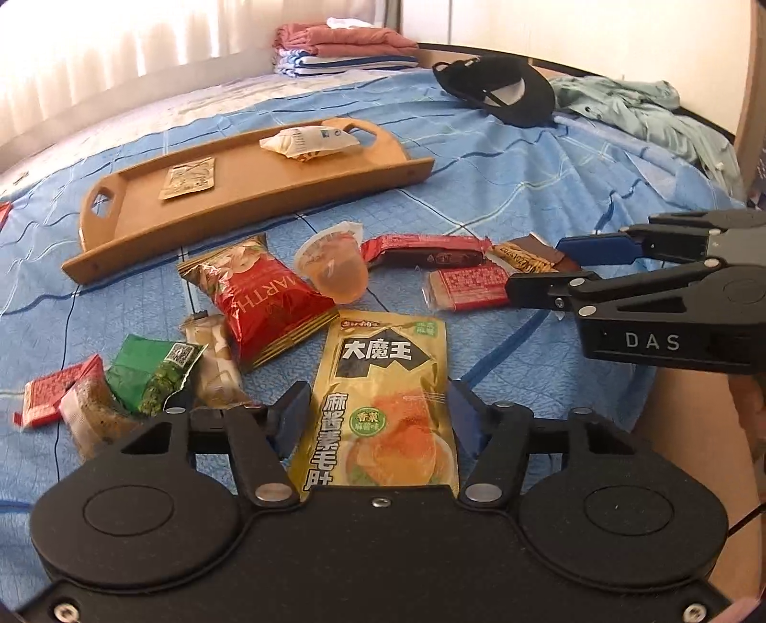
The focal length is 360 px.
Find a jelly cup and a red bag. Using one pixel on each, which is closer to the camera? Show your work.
Jelly cup: at (335, 269), depth ≈ 21.0 cm
Red bag: at (268, 302), depth ≈ 18.0 cm
Depths: 18.0 < 21.0
Closer to the camera: red bag
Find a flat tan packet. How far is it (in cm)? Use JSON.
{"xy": [187, 178], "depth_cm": 35.6}
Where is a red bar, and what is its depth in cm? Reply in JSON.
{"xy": [425, 249], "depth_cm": 23.9}
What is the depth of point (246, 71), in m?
1.339
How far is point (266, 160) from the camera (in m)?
0.404
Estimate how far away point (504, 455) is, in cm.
7.2
